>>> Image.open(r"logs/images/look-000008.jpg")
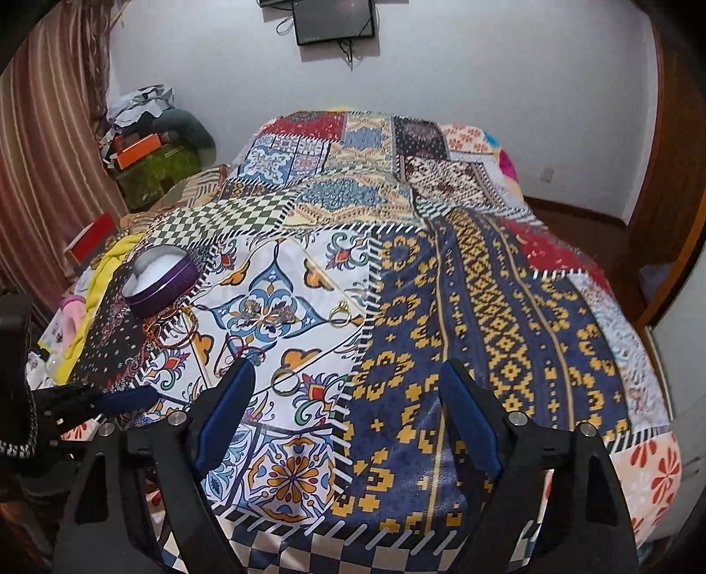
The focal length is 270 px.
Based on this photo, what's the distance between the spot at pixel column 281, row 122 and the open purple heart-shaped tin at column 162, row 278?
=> 0.667 meters
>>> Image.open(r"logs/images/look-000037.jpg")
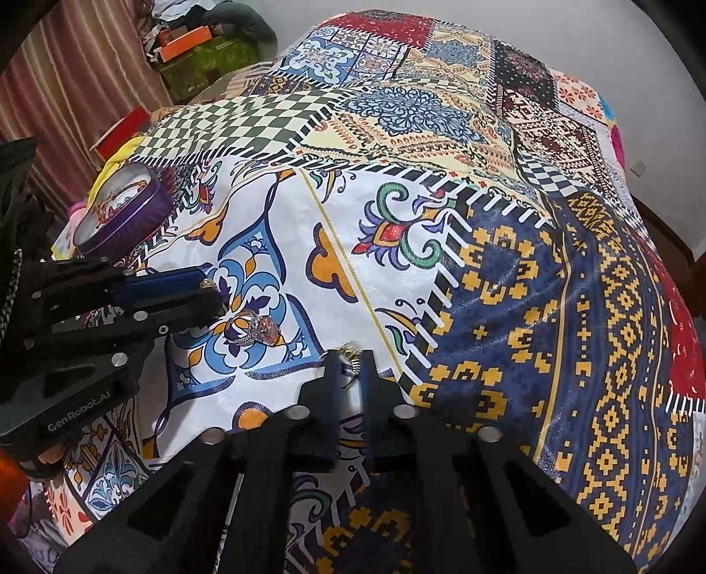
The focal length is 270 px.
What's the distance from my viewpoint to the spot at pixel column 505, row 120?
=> 0.296 meters
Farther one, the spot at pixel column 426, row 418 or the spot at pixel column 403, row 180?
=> The spot at pixel column 403, row 180
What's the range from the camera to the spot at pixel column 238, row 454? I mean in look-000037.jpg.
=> 0.061 meters
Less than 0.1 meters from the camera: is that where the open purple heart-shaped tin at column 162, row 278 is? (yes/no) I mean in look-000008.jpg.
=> No
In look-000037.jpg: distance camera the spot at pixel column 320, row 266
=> 0.136 meters
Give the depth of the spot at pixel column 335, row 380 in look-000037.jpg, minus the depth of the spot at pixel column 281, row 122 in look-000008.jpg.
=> -0.597 meters
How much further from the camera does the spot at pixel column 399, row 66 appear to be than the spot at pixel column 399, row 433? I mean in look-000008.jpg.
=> 0.901 meters
